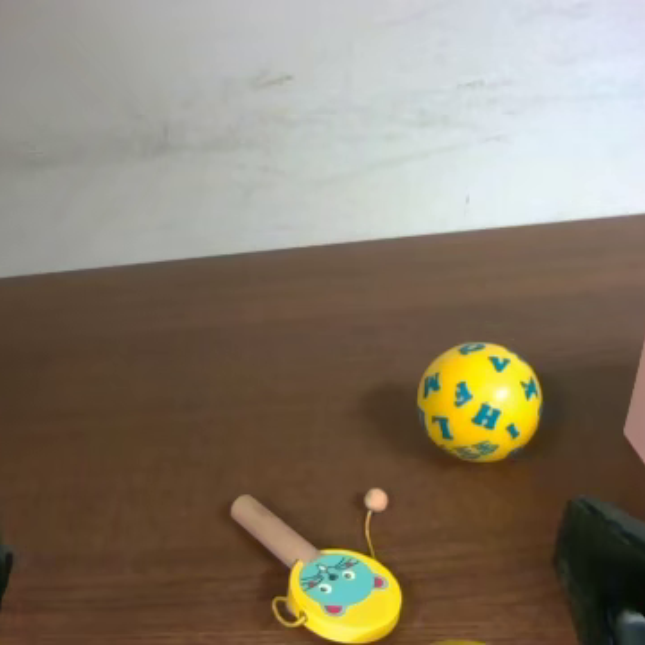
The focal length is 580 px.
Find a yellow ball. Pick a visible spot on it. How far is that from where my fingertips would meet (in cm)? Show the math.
Where the fingertips would meet: at (282, 529), depth: about 9.5 cm
Yellow ball: at (477, 396), depth: about 31.4 cm
Forward = object depth - fingertip depth = 31.4 - 9.5 = 21.9 cm
Right of the fingertips: about 10.3 cm
Down from the fingertips: about 0.6 cm
Straight-line distance = sqrt(forward^2 + right^2 + down^2) = sqrt(21.9^2 + 10.3^2 + 0.6^2) = 24.2 cm
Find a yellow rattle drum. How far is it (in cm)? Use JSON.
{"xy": [343, 601], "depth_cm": 25.2}
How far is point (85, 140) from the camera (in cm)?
59.7
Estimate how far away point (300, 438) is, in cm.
37.7
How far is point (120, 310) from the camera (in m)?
0.56
